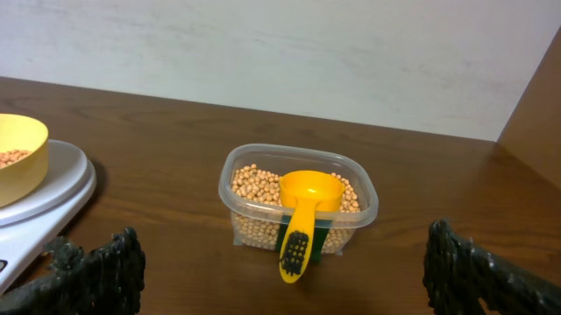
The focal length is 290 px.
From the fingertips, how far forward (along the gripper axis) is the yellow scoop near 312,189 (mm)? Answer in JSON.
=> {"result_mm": 189}
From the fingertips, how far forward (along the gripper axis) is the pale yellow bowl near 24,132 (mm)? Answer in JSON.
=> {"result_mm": 205}
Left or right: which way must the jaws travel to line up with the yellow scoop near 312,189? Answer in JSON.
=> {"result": "right"}
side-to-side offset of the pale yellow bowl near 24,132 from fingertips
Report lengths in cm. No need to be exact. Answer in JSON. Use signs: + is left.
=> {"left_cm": 27}
